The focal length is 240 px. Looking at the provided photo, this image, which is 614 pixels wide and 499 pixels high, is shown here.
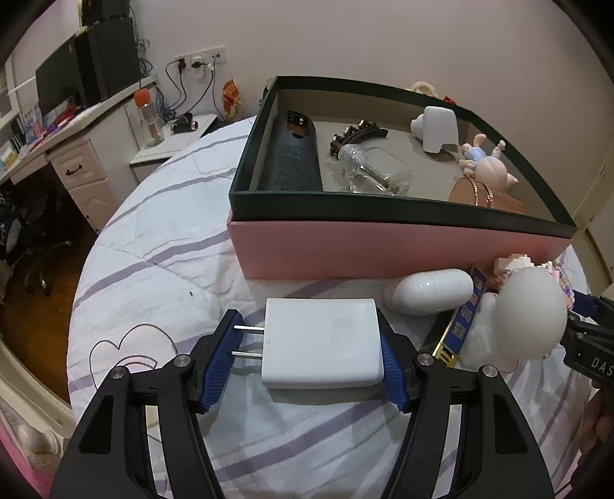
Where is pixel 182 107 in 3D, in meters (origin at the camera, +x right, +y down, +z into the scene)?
(-0.586, -0.713, 0.893)

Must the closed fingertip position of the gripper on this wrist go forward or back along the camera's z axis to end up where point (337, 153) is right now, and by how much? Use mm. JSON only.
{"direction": "forward", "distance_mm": 69}

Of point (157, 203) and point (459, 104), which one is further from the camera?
point (459, 104)

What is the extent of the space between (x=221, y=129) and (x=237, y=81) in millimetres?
874

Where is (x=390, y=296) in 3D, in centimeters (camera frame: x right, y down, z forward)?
(4.5, 2.2, 11.4)

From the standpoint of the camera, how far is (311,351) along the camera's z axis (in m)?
0.088

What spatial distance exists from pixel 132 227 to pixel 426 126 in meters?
0.300

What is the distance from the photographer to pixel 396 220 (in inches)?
3.78

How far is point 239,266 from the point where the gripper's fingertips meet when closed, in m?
0.044

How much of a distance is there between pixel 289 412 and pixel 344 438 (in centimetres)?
2.8

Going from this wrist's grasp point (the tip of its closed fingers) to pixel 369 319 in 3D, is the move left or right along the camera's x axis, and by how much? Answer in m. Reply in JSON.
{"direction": "right", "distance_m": 0.030}

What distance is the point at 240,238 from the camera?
0.340ft

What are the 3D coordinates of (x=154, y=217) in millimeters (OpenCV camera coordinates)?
(-111, -26, 153)

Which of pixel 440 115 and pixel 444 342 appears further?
pixel 440 115

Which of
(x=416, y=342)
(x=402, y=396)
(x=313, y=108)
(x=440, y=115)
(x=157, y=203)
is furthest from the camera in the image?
(x=313, y=108)

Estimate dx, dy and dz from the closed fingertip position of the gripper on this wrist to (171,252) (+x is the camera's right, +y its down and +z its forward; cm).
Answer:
(-8.3, -3.5, 0.5)

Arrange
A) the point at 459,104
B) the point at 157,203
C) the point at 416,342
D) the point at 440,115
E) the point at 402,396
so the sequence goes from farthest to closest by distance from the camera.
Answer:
the point at 459,104, the point at 440,115, the point at 157,203, the point at 416,342, the point at 402,396

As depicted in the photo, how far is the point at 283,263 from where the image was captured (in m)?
0.117

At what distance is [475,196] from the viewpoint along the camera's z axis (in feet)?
0.382

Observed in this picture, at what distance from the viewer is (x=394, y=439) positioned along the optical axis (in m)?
0.078

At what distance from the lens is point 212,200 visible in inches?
6.54

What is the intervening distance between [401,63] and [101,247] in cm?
119.8

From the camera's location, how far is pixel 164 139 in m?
0.806

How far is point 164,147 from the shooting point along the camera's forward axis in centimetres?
76.5

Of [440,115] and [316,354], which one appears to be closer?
[316,354]

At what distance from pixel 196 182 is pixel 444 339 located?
0.676 ft

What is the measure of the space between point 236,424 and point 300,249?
8.7 centimetres
